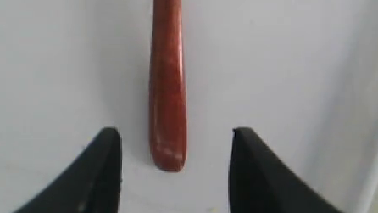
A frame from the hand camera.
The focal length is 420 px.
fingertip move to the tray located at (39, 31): Left: 55mm; up: 19mm; forward: 57mm.
